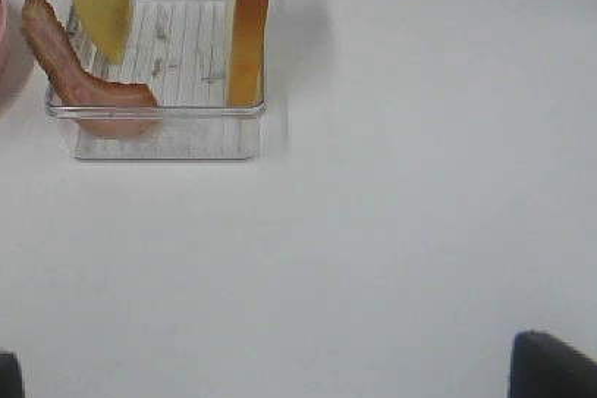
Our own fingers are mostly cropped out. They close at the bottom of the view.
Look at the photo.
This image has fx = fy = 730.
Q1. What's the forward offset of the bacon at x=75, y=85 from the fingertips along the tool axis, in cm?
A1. 34.8 cm.

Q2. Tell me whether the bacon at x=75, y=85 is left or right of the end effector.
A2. Left.

